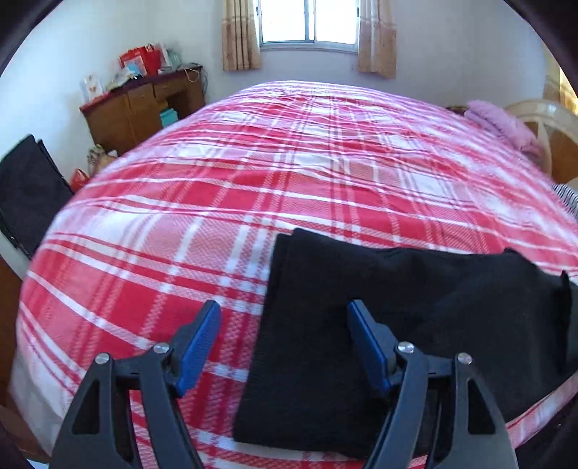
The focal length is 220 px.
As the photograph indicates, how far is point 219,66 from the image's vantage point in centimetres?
164.6

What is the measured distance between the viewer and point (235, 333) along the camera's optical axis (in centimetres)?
11.7

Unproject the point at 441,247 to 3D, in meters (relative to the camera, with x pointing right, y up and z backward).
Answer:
(0.150, -0.001, -0.170)

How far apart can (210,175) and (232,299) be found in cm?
15.3

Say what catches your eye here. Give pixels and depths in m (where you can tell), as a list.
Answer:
- pants (397, 318): 0.113 m
- headboard (542, 119)
- bedspread (144, 252): 0.144 m

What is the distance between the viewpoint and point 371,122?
0.425 m

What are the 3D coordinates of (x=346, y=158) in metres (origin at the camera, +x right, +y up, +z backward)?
(0.086, 0.116, -0.270)

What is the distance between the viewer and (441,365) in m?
0.060

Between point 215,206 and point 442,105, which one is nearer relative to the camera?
point 215,206

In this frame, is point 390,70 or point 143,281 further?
point 390,70

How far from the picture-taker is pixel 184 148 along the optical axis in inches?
10.87

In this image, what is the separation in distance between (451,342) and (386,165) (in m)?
0.244

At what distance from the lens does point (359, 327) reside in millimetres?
95

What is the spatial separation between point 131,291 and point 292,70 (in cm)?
231.7

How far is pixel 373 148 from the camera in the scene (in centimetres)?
31.3

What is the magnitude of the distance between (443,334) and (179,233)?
197mm

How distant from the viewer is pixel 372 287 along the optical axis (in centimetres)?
12.2

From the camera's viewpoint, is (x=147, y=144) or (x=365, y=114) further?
(x=365, y=114)
